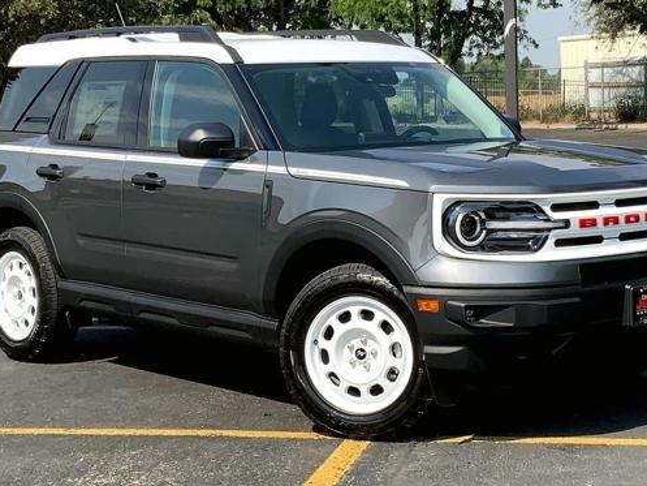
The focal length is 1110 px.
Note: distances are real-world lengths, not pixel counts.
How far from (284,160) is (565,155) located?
143 centimetres

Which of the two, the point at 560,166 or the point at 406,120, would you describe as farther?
the point at 406,120

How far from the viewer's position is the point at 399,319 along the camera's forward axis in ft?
16.9

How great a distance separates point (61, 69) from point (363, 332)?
125 inches

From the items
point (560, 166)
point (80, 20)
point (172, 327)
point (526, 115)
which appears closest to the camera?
point (560, 166)

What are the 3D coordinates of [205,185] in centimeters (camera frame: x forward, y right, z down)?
(592, -63, -31)

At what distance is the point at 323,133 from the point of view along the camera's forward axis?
5923 mm

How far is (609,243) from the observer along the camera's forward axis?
16.7ft

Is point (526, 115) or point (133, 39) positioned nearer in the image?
point (133, 39)

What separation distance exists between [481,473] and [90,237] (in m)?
3.02

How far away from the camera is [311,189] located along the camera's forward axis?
546 centimetres

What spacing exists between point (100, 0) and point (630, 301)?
3359cm

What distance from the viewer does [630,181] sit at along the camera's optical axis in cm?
518

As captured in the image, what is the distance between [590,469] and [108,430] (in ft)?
8.14

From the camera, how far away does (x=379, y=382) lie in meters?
5.28

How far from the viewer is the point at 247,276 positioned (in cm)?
575

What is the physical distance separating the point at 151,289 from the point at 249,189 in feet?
3.35

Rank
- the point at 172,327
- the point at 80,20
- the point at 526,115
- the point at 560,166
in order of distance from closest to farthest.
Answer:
1. the point at 560,166
2. the point at 172,327
3. the point at 80,20
4. the point at 526,115

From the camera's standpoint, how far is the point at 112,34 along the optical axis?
705cm

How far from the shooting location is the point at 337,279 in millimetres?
5303

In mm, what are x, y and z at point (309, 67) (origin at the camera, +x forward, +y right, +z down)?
(6236, -81, -990)

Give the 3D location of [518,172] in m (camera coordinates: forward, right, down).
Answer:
(5.04, 0.89, -0.32)

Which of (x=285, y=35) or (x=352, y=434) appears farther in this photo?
(x=285, y=35)
